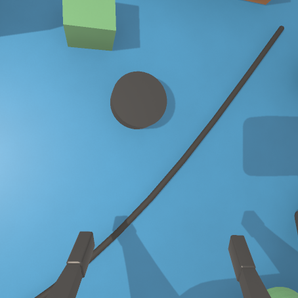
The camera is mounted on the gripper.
Please identify which of the spot at pixel [210, 274] and the cube at [89, 19] is nearest the camera.
A) the cube at [89, 19] B) the spot at pixel [210, 274]
=> A
depth from camera for the spot at pixel [295, 239]
A) 59mm B) 111mm C) 209mm
=> C
The cap at [138, 100] and the cube at [89, 19]: distance?
A) 54mm B) 82mm
=> A
Between the cap at [138, 100] and the spot at pixel [247, 275], which is at greater depth?
A) the spot at pixel [247, 275] B) the cap at [138, 100]
=> B
the depth at the spot at pixel [64, 76]?
A) 79mm B) 166mm
=> B
Measure how far the spot at pixel [64, 76] and the spot at pixel [112, 263] are from each other.
A) 195mm B) 135mm
=> B
